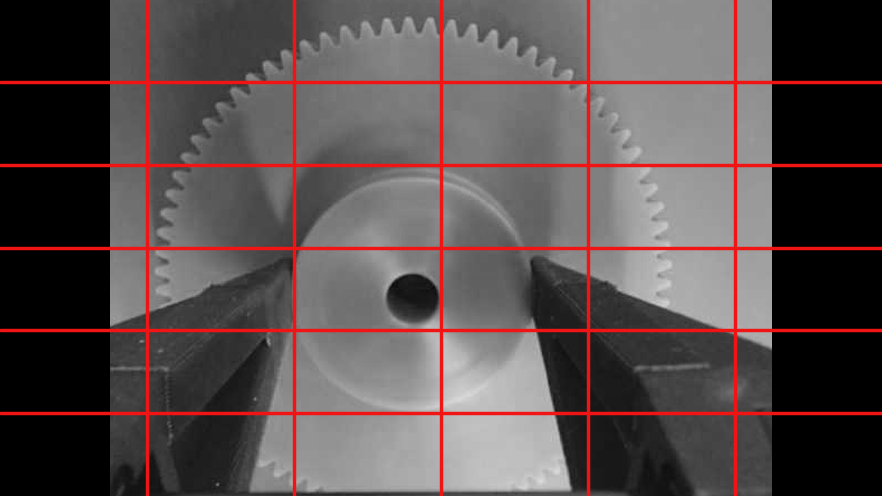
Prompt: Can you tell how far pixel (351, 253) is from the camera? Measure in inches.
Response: 6.3 inches

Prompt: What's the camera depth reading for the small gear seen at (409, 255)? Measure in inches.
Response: 6.3 inches

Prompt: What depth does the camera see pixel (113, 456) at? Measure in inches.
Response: 3.2 inches

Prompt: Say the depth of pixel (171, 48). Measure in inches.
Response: 7.0 inches

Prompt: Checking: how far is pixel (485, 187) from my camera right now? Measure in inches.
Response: 6.7 inches

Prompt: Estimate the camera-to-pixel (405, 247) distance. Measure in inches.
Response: 6.3 inches

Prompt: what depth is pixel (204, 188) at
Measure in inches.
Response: 6.6 inches

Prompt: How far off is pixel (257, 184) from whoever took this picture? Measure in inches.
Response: 6.6 inches

